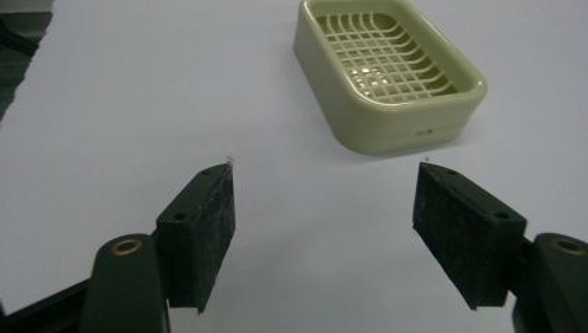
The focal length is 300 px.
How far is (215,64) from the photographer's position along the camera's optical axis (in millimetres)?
209

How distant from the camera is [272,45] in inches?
8.98

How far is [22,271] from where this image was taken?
0.120 metres

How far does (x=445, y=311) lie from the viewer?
0.124 meters

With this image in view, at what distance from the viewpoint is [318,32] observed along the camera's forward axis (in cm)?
18.2

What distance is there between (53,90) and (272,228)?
0.528 ft

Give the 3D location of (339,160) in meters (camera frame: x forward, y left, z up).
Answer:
(0.167, -0.025, 0.004)

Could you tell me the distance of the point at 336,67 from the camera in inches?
6.42

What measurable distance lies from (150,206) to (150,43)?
0.137 m

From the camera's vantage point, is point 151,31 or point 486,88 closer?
point 486,88

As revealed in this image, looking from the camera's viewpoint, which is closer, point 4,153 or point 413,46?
point 4,153

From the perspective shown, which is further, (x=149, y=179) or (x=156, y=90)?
(x=156, y=90)

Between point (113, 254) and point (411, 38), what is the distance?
0.709 ft

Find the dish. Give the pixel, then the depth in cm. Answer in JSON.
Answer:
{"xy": [387, 68], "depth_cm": 19.7}

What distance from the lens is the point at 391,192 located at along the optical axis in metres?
0.157

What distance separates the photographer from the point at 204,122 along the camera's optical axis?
0.175 meters

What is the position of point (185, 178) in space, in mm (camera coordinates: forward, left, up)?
(152, 55, -6)

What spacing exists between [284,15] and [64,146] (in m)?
0.190
